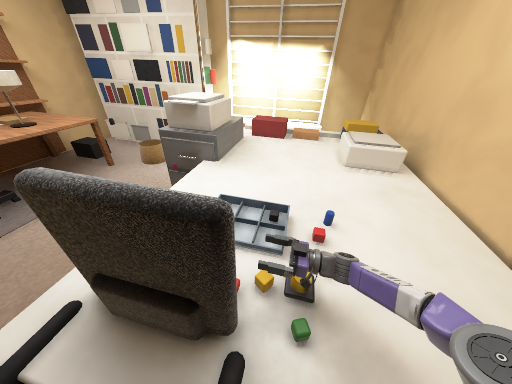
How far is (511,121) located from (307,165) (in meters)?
0.997

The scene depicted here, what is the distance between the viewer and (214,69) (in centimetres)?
298.9

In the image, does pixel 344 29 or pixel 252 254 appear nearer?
pixel 252 254

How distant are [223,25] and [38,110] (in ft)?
10.423

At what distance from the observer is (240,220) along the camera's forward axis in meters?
0.900

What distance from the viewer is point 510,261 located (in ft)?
2.555

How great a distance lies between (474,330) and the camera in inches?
10.44

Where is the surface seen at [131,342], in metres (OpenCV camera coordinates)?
(-0.336, 0.406, 0.512)

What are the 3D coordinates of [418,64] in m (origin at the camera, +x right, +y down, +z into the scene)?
(1.436, -1.127, 1.678)

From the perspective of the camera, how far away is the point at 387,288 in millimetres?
391

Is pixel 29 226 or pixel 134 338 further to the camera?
pixel 29 226

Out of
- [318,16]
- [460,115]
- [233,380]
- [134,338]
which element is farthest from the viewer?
[318,16]

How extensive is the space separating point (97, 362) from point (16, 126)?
3087mm

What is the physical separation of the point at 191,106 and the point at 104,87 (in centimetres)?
339.0

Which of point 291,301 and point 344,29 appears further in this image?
point 344,29

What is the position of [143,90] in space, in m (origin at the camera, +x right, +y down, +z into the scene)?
(-1.984, -1.790, 3.349)

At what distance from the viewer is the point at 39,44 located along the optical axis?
114.13 inches

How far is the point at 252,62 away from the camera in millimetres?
2991

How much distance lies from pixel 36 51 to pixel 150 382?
4695 mm

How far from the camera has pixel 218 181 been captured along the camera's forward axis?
4.110ft

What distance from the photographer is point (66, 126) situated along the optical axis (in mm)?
2329

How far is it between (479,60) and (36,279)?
3234 millimetres

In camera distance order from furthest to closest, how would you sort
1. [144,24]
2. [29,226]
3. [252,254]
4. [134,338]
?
[144,24] → [29,226] → [252,254] → [134,338]
